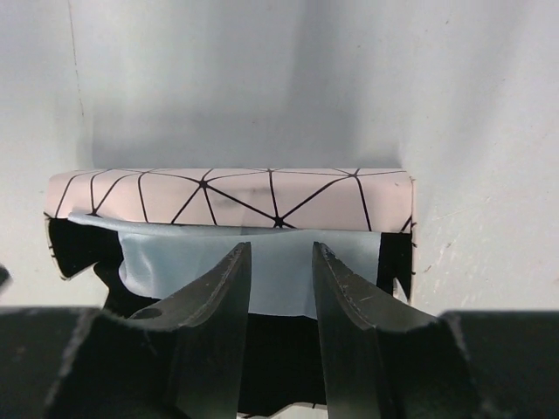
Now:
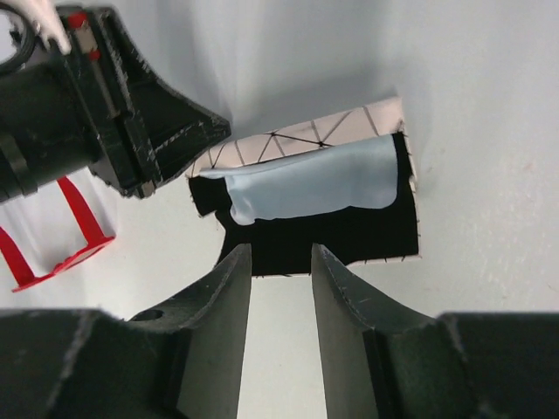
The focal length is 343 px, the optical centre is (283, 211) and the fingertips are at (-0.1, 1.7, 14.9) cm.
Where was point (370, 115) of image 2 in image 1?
[364, 195]
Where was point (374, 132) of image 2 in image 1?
[366, 223]
